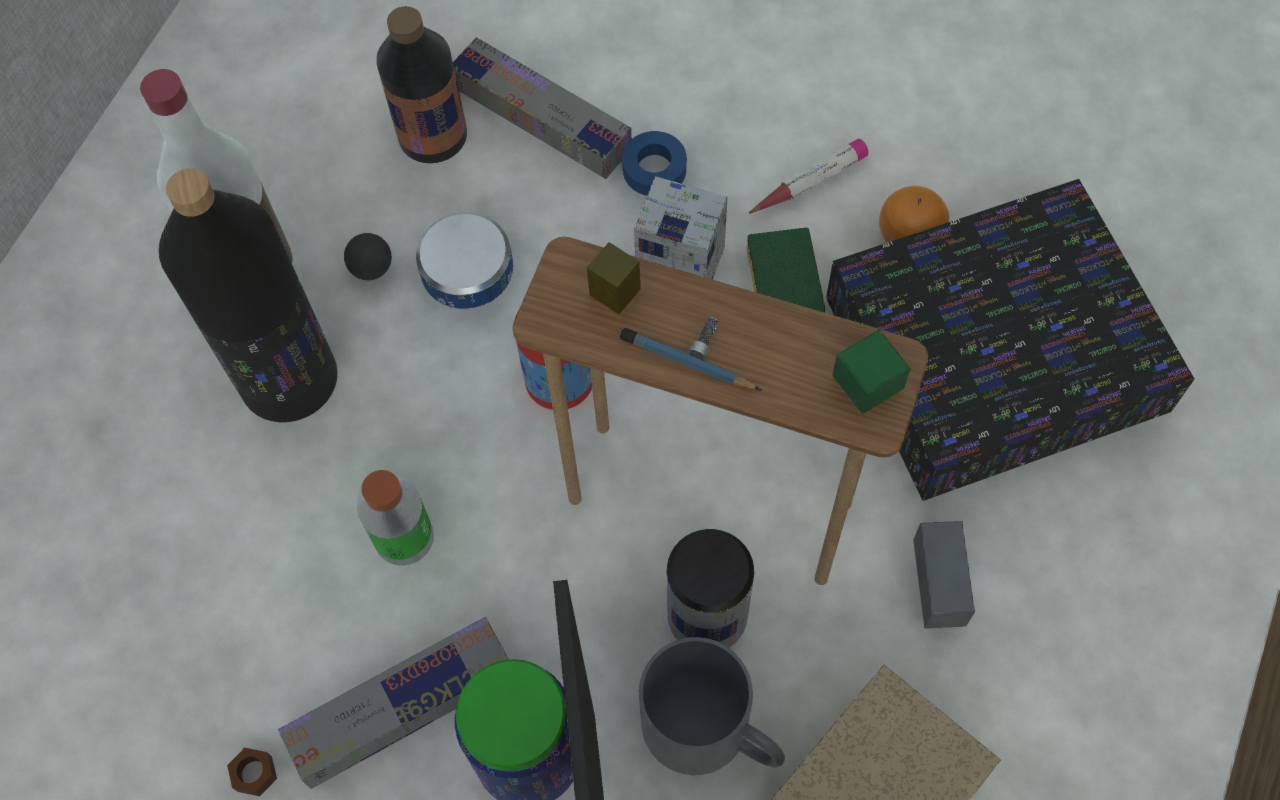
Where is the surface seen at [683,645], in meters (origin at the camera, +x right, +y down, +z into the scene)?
(0.033, 0.186, 1.165)

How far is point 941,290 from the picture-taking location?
130.8cm

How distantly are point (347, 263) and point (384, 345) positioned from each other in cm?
8.1

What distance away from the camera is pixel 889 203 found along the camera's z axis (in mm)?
1369

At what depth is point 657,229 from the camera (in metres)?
1.315

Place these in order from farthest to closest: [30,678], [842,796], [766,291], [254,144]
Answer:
[254,144] > [766,291] > [30,678] > [842,796]

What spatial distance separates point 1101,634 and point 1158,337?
0.253 meters

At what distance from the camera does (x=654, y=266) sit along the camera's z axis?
1.056 meters

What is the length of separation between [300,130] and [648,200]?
37.4 centimetres

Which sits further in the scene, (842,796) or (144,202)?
(144,202)

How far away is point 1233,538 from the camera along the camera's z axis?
4.203 ft

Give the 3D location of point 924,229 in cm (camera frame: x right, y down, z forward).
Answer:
(25.1, -15.1, 135.4)

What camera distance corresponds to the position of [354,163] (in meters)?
1.455

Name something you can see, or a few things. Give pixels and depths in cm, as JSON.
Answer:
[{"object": "nut", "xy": [240, 765], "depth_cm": 120.8}, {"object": "pencil", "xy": [685, 359], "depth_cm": 101.7}]

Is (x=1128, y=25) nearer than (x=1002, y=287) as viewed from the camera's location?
No

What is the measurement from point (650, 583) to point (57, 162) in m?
0.694

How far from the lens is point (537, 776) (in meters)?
1.099

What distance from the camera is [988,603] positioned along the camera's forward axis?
4.140ft
